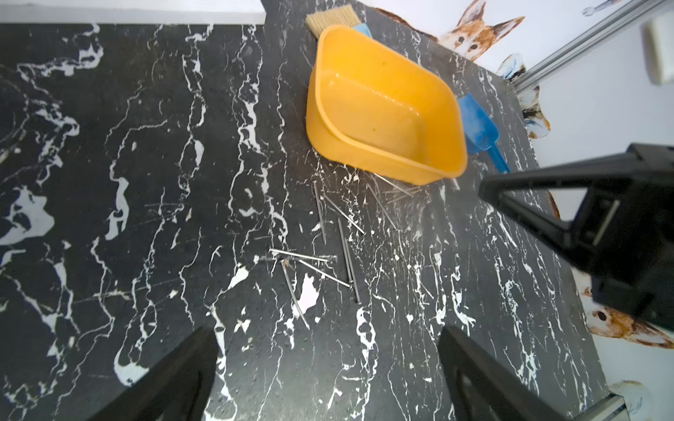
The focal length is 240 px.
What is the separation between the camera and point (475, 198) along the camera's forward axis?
1.427 feet

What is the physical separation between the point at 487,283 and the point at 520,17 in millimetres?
549

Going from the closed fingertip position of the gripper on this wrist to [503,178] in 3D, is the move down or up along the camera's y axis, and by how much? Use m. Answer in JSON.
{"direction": "up", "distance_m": 0.070}

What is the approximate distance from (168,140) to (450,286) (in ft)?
1.31

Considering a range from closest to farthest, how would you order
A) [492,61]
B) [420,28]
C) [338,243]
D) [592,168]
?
[592,168], [338,243], [420,28], [492,61]

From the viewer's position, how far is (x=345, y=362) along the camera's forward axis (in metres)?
0.25

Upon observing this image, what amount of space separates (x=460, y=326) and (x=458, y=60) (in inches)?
21.12

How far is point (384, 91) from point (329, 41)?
122mm

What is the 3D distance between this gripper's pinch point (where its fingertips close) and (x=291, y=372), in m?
0.17

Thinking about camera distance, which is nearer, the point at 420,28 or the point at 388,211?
the point at 388,211

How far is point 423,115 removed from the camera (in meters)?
0.41

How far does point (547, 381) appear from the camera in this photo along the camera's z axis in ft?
1.27

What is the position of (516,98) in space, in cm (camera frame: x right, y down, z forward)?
(51.1, -27.4, 63.9)

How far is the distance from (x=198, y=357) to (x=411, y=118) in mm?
415

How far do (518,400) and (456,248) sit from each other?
1.155 feet

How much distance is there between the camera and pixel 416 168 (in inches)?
11.56

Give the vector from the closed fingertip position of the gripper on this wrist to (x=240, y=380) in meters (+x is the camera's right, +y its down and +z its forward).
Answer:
(-0.079, 0.095, 0.114)

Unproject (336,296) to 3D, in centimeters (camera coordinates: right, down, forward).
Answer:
(0.8, 9.7, 26.8)

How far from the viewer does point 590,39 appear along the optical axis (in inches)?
21.84

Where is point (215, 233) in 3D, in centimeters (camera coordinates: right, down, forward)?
(-11.2, 2.6, 23.1)

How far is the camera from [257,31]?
318 millimetres

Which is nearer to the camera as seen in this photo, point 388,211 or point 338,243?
point 338,243

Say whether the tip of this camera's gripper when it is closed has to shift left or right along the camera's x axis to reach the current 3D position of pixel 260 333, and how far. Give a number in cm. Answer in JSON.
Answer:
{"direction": "left", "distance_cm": 6.6}

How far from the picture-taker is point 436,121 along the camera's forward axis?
392 mm

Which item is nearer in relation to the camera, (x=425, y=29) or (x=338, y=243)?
(x=338, y=243)

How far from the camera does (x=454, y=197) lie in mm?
409

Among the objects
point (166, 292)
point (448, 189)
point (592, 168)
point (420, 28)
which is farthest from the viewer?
point (420, 28)
